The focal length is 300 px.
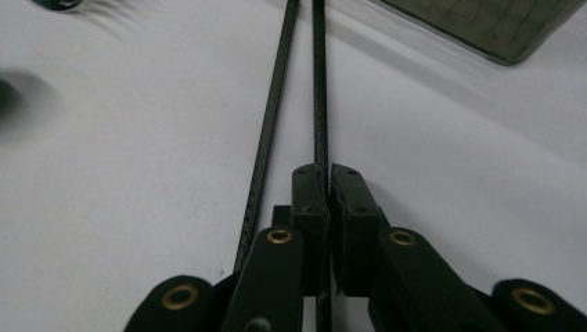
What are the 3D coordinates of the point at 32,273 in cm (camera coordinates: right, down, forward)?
(-9.5, 3.9, 10.9)

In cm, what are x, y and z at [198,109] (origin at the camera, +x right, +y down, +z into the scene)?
(-4.1, -2.5, 13.2)

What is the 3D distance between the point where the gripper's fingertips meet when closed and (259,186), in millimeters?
22

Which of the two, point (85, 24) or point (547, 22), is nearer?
point (547, 22)

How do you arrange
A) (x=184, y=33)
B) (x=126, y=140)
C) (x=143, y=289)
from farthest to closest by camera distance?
(x=184, y=33)
(x=126, y=140)
(x=143, y=289)

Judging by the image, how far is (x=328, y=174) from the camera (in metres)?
0.11

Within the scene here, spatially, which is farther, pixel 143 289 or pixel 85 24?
pixel 85 24

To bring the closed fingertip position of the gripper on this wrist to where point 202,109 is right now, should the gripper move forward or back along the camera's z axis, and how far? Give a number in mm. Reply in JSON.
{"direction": "forward", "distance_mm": 19}

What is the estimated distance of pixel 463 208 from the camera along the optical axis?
11.1 cm

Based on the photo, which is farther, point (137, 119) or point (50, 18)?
point (50, 18)

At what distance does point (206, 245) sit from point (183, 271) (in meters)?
0.01

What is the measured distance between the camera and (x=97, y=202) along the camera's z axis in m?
0.12

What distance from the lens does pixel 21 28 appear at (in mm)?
153

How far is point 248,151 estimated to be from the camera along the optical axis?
0.12 m

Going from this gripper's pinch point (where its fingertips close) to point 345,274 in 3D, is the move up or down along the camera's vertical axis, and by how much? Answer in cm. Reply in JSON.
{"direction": "down", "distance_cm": 1.9}

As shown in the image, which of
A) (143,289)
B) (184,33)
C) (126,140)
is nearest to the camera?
(143,289)

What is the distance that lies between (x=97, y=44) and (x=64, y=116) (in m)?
0.04

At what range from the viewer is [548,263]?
0.338ft

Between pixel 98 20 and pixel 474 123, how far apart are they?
187 mm

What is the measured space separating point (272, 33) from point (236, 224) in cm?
9.3

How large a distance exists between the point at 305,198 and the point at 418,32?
111 mm

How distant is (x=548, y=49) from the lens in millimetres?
135

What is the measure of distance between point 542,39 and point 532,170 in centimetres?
5.7

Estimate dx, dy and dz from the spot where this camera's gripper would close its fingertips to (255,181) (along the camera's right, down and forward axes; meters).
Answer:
(-0.023, -0.002, 0.005)

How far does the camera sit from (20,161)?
12.6 centimetres

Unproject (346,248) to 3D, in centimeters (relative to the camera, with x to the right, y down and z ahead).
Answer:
(1.4, 2.0, 7.5)

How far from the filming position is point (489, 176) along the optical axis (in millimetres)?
115
